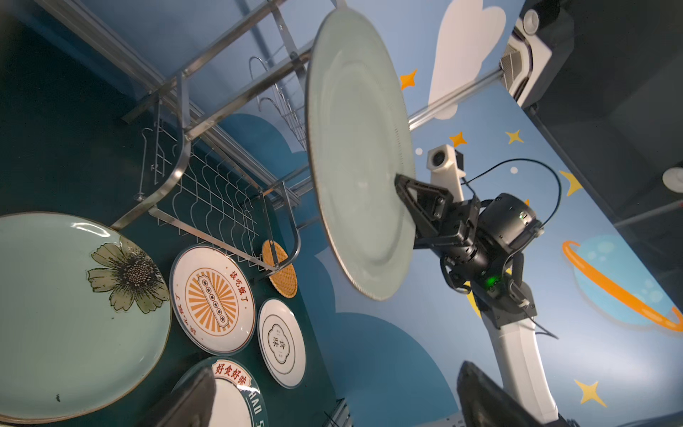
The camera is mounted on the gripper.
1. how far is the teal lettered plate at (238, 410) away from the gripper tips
388 mm
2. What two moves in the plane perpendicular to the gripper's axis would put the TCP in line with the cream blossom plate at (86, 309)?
left: 270 mm / down: 93 mm
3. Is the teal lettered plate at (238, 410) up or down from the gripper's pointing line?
down
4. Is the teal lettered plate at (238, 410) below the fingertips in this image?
yes
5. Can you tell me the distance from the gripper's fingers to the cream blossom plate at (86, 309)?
319 mm
